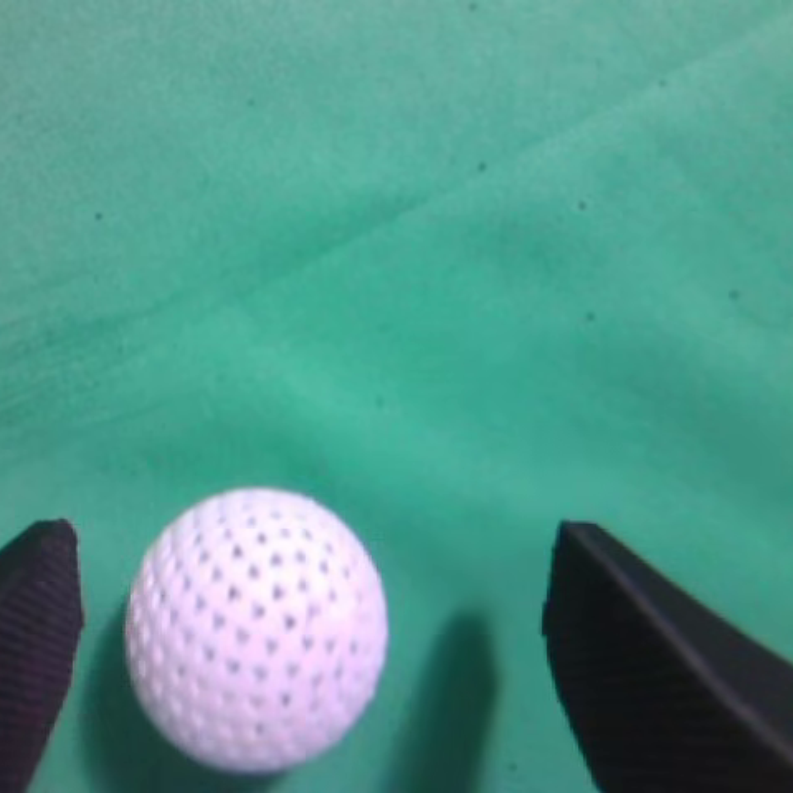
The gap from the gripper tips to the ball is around 1.4 centimetres.
